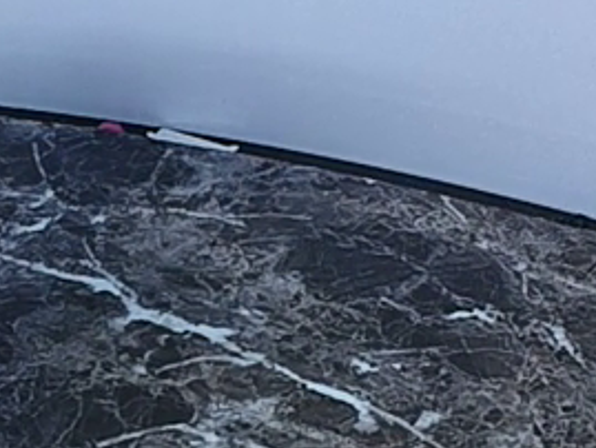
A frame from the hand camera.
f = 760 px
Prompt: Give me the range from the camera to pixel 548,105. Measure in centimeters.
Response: 44.2 cm

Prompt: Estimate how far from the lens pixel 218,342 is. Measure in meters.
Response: 0.370 m

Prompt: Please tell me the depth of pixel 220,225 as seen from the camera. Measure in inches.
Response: 17.0 in

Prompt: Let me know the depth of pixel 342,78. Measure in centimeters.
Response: 47.2 cm

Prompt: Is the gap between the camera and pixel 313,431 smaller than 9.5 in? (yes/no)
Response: No

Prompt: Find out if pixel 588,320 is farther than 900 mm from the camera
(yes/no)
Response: No

